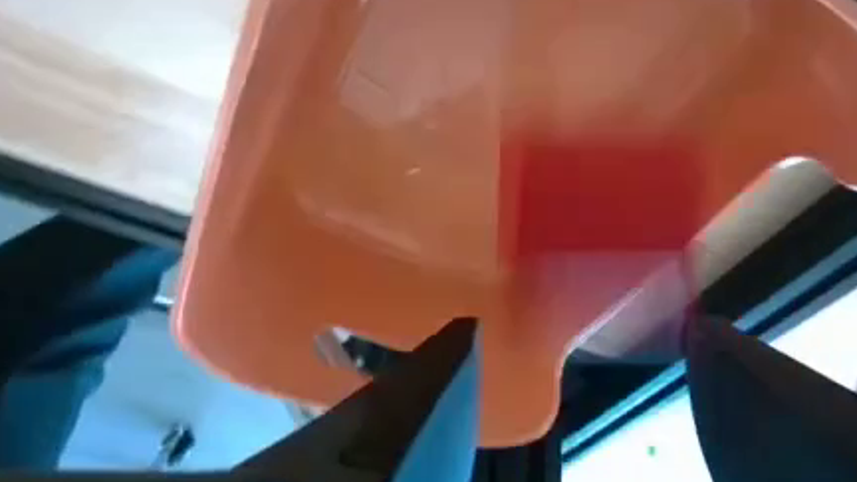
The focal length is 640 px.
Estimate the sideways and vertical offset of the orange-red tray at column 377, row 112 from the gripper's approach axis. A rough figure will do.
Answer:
Move 2 in left and 1 in up.
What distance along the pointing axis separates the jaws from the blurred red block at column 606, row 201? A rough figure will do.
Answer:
3 in ahead.
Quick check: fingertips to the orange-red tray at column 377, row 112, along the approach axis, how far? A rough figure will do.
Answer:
Around 3 in forward.
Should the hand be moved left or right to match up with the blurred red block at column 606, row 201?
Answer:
I'm going with right.
